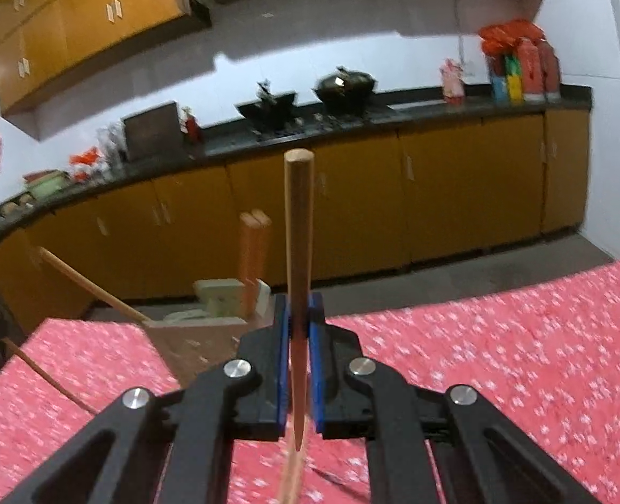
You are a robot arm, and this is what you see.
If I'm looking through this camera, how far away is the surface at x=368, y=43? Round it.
1.6 m
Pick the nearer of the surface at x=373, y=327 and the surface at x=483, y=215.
the surface at x=373, y=327
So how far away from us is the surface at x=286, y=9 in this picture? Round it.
1.5 m
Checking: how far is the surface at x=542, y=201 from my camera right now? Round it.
1.4 m
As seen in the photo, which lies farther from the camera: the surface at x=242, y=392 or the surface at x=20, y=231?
the surface at x=20, y=231
